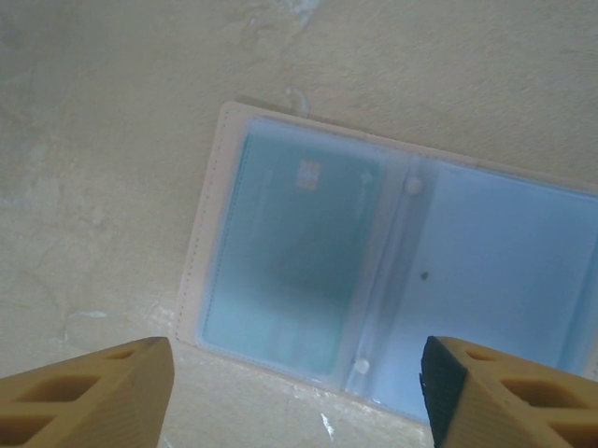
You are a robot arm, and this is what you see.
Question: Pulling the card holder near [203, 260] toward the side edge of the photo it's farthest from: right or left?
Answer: right

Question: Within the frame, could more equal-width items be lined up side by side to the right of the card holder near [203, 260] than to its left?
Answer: yes

